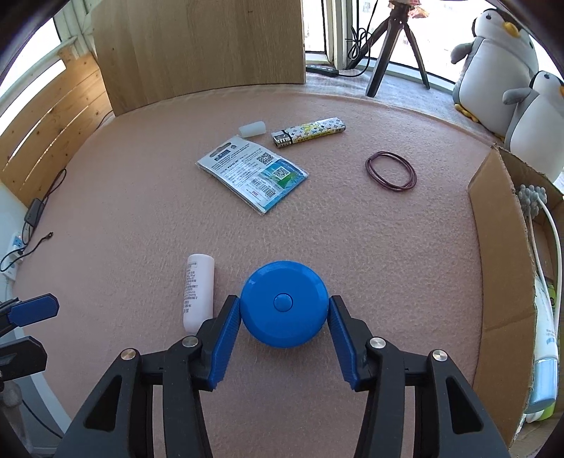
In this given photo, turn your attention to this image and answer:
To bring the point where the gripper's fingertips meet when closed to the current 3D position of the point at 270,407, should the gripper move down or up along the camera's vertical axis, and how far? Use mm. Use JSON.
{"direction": "down", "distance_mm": 67}

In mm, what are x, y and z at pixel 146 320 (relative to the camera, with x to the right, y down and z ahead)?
(-111, 62, 144)

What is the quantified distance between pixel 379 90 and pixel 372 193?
25.9cm

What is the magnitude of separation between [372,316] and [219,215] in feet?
0.47

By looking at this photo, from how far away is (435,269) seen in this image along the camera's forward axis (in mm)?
137

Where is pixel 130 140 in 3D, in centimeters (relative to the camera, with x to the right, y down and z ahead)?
(-28.3, -19.4, 29.5)

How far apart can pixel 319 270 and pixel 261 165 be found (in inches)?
4.43

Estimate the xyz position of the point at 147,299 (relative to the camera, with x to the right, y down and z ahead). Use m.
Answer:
(-0.113, 0.046, 0.152)

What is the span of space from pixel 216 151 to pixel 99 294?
0.655ft

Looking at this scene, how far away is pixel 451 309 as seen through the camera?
12.1 cm

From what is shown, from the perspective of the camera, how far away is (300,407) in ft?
0.36

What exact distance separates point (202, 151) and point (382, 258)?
22.4cm

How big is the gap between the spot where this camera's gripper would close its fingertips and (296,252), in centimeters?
4.3

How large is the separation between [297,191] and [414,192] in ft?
0.36

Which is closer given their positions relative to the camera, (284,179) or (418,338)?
(418,338)

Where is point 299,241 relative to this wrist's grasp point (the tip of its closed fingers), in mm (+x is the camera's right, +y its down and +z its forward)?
(11, -39, 32)

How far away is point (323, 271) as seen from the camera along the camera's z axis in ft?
0.49

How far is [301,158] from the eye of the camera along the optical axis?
7.95 inches

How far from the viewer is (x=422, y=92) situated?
27.7cm

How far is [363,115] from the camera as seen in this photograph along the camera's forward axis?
232 millimetres

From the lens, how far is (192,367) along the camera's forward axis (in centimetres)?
6.6

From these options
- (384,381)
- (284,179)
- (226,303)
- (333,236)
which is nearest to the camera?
(384,381)

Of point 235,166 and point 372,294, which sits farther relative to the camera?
point 235,166

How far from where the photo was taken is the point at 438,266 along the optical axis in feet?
0.45

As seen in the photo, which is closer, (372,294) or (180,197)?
(372,294)

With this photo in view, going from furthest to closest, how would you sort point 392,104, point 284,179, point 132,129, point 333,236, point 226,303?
point 132,129, point 392,104, point 284,179, point 333,236, point 226,303

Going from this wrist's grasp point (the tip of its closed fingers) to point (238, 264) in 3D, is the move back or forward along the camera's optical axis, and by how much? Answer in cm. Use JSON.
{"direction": "forward", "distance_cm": 2.9}
